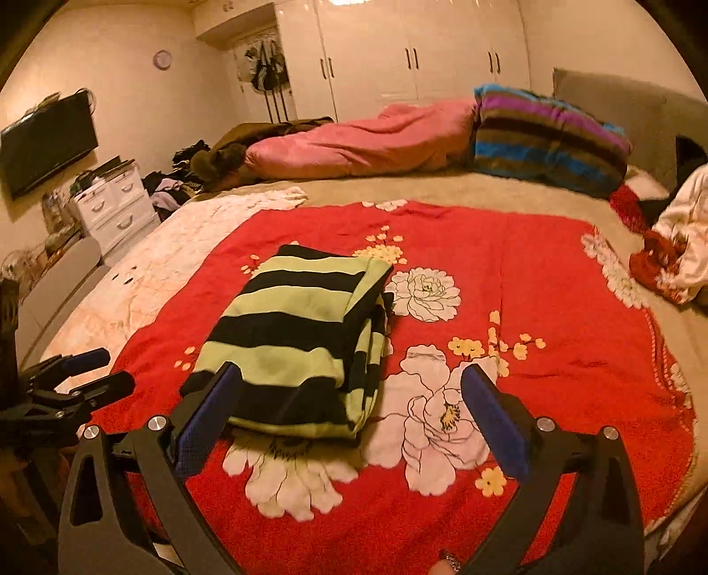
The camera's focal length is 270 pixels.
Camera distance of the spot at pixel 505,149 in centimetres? 70.6 centimetres
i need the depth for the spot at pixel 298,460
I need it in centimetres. 21.7 centimetres
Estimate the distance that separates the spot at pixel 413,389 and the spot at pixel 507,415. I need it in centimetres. 20.1 centimetres
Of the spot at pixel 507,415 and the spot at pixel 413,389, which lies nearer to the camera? The spot at pixel 507,415
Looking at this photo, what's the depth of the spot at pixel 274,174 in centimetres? 99.3 centimetres
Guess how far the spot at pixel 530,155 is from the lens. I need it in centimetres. 66.3 centimetres
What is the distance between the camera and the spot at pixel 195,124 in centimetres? 204.5 centimetres
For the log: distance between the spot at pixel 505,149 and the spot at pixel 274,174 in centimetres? 86.9 centimetres
